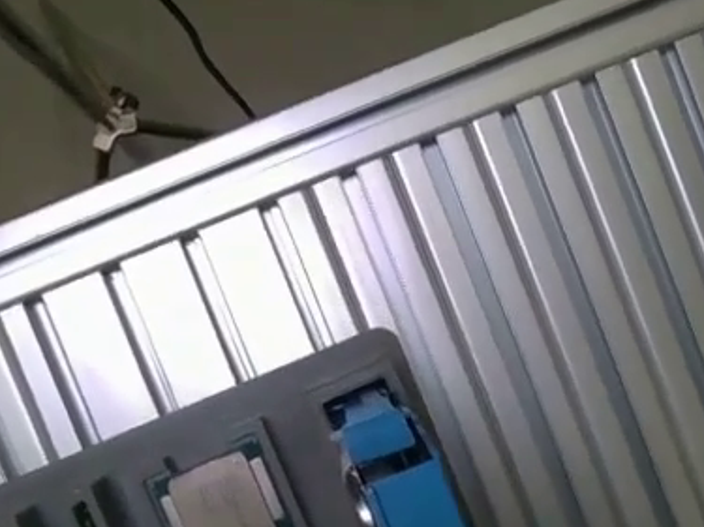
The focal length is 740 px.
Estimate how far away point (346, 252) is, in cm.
34.3
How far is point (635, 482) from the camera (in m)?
0.348
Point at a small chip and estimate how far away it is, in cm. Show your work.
Position in the image: (220, 505)
Opposite edges: (179, 525), (263, 492)
Span in pixels = sqrt((263 - 179)**2 + (525 - 492)**2) = 90 px
Real span ~ 4.0 cm
Depth = focal length * real span / span in pixels = 740 * 4.0 / 90 = 32.9 cm
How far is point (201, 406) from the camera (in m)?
0.336
